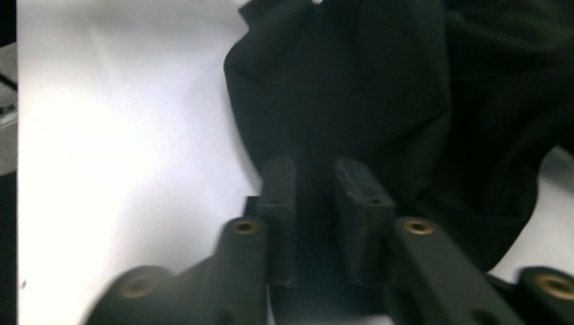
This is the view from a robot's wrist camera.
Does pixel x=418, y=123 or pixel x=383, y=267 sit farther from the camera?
pixel x=418, y=123

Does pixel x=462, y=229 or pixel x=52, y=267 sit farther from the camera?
pixel x=52, y=267

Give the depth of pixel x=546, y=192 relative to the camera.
approximately 11.4 centimetres

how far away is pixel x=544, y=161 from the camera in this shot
approximately 10.6 centimetres

